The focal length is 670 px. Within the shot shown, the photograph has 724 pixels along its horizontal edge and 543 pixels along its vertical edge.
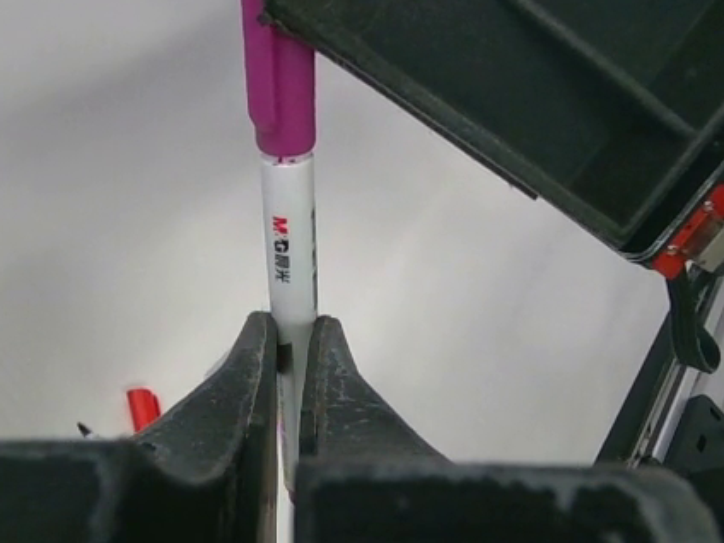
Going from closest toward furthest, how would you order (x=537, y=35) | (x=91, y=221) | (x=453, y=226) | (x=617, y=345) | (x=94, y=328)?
(x=537, y=35), (x=94, y=328), (x=91, y=221), (x=453, y=226), (x=617, y=345)

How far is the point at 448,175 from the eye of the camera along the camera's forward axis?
495 mm

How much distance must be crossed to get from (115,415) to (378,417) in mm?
249

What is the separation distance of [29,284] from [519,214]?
0.351m

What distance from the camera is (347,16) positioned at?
0.339ft

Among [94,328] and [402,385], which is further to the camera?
[402,385]

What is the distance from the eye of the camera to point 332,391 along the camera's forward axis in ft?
0.327

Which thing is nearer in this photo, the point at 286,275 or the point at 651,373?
the point at 286,275

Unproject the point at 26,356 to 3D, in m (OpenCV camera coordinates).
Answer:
(-0.153, 0.038, 0.297)

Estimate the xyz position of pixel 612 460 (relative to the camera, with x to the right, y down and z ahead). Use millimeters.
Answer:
(166, 125, 454)

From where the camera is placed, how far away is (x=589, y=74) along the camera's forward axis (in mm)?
118

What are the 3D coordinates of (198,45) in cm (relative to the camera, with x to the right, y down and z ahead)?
(-10.7, -14.9, 42.9)

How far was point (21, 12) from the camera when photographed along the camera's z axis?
0.372 m

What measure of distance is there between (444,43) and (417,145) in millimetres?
388

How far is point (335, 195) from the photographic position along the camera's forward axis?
17.01 inches

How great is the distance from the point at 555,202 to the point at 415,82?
0.035m

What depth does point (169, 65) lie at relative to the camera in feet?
1.346

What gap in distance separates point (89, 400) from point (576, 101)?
261 mm

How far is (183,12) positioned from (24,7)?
10.0cm

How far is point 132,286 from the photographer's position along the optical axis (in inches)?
13.24

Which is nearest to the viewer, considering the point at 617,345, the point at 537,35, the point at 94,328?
the point at 537,35

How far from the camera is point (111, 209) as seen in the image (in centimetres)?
34.9

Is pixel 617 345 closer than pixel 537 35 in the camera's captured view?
No
